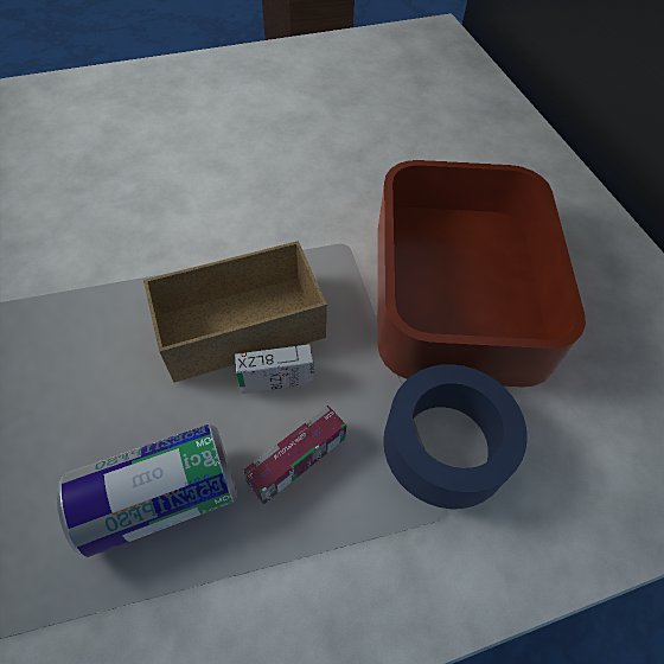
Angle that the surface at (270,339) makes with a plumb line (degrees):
0
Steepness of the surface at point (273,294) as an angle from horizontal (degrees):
0
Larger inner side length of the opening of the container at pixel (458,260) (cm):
22
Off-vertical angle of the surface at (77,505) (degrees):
78
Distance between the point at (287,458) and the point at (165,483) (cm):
10
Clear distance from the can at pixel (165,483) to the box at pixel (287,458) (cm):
1
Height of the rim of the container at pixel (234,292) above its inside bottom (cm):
5
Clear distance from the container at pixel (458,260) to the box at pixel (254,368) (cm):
7
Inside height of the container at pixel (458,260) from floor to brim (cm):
6
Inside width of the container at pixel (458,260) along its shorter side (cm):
16
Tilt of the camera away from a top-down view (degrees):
34
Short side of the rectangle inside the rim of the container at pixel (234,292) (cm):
8
